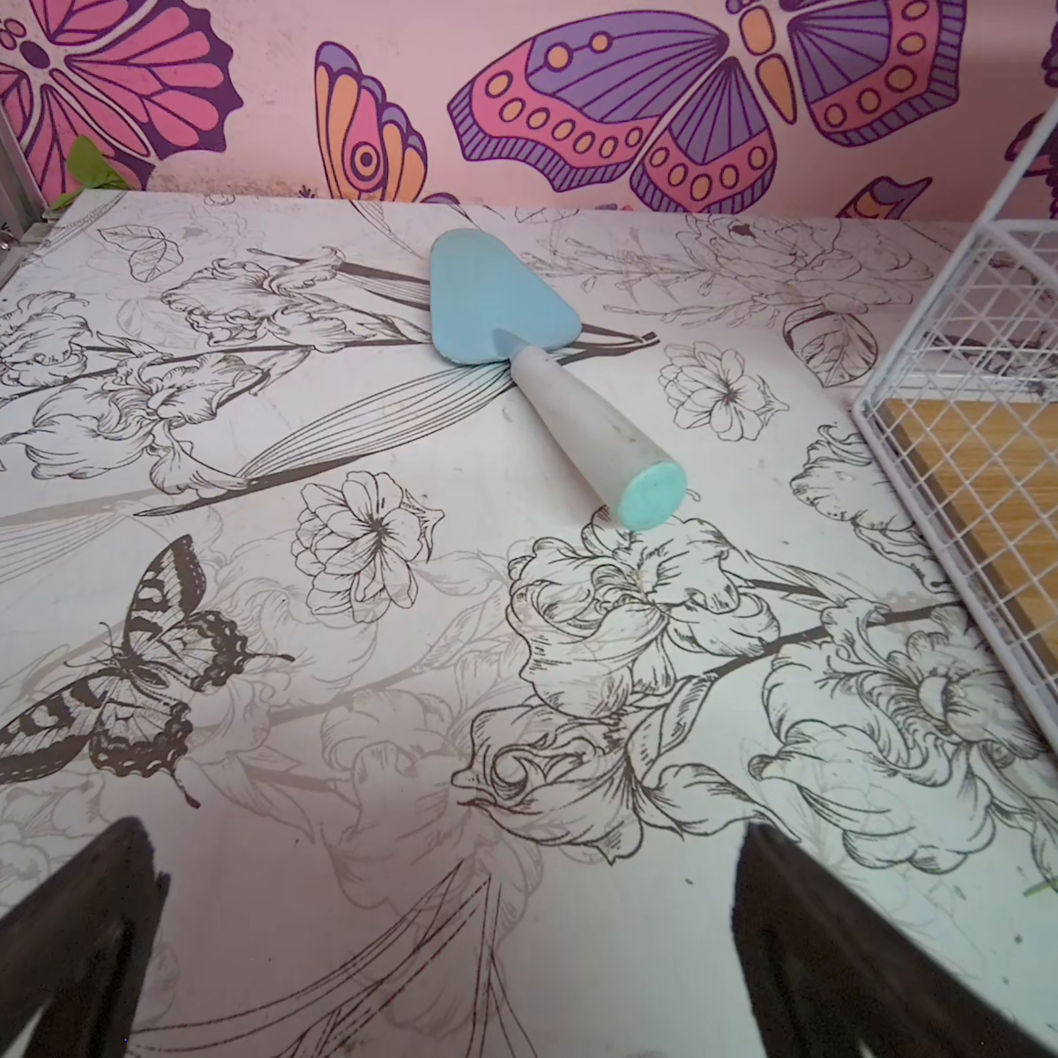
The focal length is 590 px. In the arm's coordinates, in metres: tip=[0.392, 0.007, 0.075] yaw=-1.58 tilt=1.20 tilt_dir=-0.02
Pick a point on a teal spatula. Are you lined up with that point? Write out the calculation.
Teal spatula: pixel (501, 317)
Where the gripper would land if lowered straight down: (438, 933)
Gap right in the image ≈ 0.028 m
Gap up in the image ≈ 0.229 m
Image right, in the arm's axes = (cos(yaw), sin(yaw)) = (cos(-1.58), sin(-1.58)) = (-0.009, -1.000)
Image up, in the arm's axes = (-sin(yaw), cos(yaw)) = (1.000, -0.009)
Move = gap right × image right + gap up × image up = 0.028 × (-0.009, -1.000) + 0.229 × (1.000, -0.009) = (0.229, -0.030) m
Target = tip + move = (0.392, 0.007) + (0.229, -0.030) = (0.621, -0.023) m
Length of the move = √(0.229² + (-0.030)²) = 0.231 m
Lined up (within 0.02 m)? 0.231 ≥ 0.02, so no
